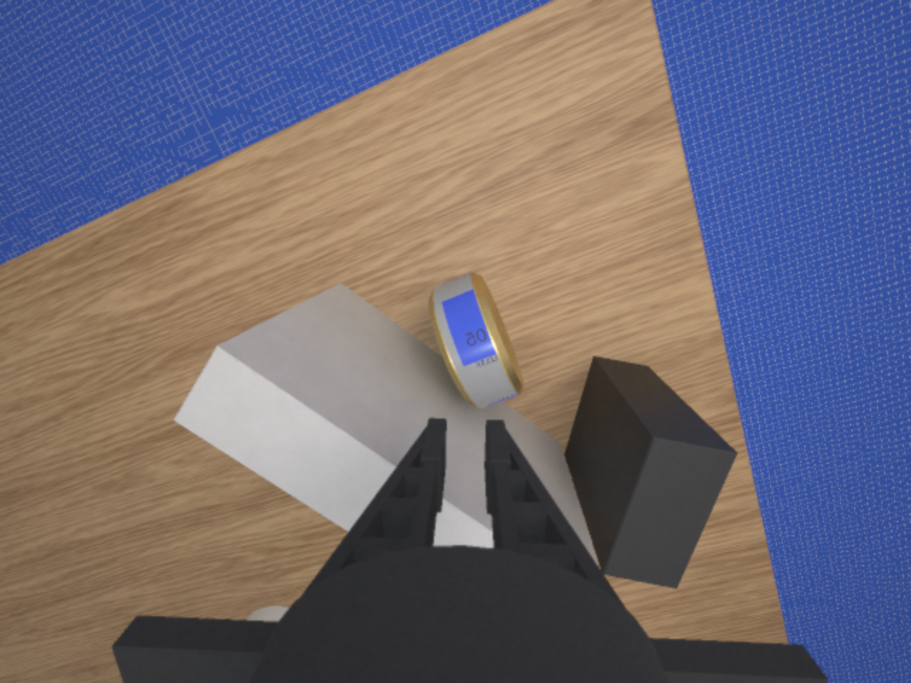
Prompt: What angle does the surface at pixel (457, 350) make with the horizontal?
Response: Approximately 14 deg.

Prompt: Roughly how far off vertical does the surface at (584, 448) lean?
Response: Approximately 0 deg.

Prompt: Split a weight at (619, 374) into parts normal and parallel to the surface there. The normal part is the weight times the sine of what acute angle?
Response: Approximately 0 deg.

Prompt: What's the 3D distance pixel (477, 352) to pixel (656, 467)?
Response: Approximately 4 inches.

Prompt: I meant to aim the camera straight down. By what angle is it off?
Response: Approximately 18 deg.

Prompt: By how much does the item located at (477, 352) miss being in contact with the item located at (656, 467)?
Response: Approximately 2 inches.

